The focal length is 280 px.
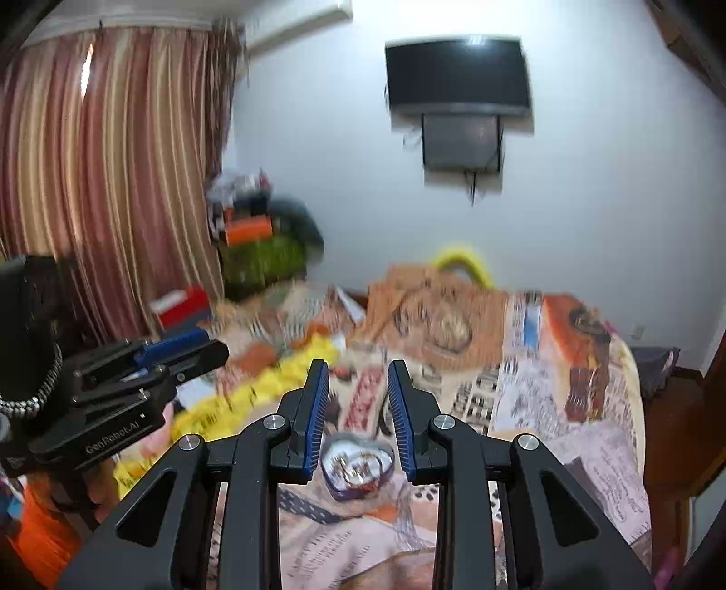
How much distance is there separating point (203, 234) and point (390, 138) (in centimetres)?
133.4

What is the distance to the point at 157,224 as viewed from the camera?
1441 mm

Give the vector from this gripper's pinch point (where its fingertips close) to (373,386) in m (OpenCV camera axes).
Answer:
(0.034, 0.116, 0.351)

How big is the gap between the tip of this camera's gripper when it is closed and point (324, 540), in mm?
231

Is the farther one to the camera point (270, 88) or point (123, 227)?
point (270, 88)

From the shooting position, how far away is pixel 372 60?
46.31 inches

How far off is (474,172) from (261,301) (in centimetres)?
122.9

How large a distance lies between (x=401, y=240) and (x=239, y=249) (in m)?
0.981

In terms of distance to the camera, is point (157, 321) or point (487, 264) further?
point (487, 264)

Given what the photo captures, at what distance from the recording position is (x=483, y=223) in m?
1.316

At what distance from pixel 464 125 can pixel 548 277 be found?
89.6 centimetres

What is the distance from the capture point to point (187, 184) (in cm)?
153.0

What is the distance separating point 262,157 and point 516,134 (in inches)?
67.31

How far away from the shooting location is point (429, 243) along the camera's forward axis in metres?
1.520

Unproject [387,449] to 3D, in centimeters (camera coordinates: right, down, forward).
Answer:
(4.6, 20.2, 33.9)

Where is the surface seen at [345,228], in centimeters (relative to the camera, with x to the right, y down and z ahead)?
(-4.9, -45.2, 174.1)

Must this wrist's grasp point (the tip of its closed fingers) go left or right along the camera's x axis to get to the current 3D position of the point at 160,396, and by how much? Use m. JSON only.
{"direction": "left", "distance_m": 0.097}

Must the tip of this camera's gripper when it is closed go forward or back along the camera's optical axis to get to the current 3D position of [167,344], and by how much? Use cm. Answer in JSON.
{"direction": "forward", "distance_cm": 3.4}

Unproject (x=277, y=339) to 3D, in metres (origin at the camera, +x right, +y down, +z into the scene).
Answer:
(-0.289, 0.146, 1.025)

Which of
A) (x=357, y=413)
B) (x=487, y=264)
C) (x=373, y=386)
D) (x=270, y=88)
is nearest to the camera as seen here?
(x=357, y=413)

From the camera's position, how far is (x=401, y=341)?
2.200 feet

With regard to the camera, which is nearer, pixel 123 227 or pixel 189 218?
pixel 123 227

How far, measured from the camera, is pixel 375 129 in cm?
137.7

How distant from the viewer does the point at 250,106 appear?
1.693 metres

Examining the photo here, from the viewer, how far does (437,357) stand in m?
0.641

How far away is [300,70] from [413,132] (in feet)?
3.110

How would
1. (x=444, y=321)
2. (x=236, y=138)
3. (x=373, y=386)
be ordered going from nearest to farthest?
(x=373, y=386), (x=444, y=321), (x=236, y=138)
